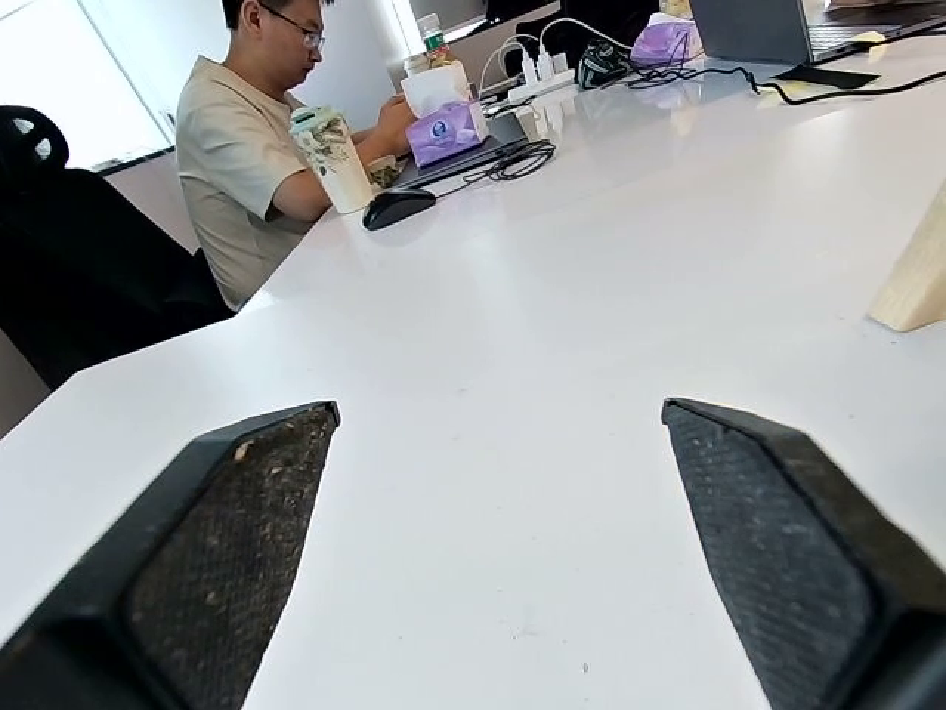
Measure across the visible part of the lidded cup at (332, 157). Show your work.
Actual size ~ 7.4 cm
Edge pixels: (312, 168), (354, 147)
Size in the image = sqrt((354 - 312)**2 + (168 - 147)**2) = 47 px
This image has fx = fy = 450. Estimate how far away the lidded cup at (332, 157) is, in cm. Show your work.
Distance = focal length * actual size / size in the image = 450 * 7.4 / 47 = 70.9 cm
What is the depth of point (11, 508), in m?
0.33
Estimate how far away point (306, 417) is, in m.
0.09
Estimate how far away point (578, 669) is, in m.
0.13
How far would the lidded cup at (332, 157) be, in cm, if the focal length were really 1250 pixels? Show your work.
Distance = focal length * actual size / size in the image = 1250 * 7.4 / 47 = 196.8 cm
